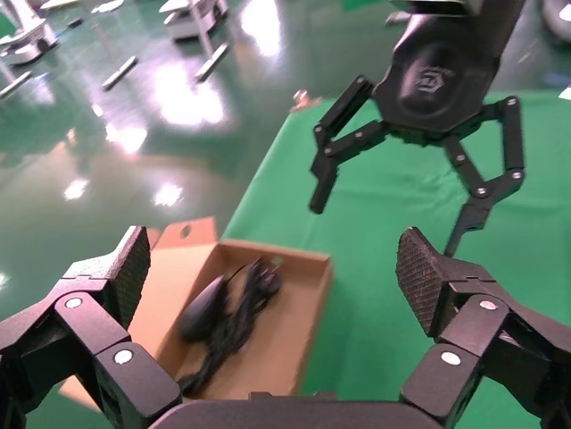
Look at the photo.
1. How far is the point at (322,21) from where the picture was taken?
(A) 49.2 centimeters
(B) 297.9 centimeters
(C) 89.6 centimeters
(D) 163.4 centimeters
B
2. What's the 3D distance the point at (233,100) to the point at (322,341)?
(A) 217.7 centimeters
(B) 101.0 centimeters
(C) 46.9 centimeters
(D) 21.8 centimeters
A
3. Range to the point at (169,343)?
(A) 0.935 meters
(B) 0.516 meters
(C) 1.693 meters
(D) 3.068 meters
B
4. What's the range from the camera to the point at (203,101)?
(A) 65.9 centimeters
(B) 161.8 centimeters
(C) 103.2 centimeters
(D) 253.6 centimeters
D
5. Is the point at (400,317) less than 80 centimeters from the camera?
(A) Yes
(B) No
A
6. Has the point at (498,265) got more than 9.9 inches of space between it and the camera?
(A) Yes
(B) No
A
